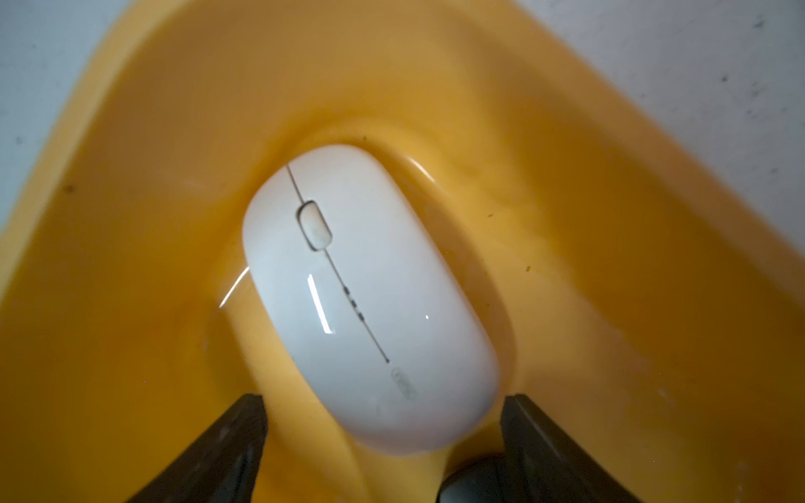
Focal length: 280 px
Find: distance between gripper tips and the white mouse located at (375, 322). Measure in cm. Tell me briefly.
From the fingertips, the distance to the white mouse located at (375, 322) comes to 3.3 cm.
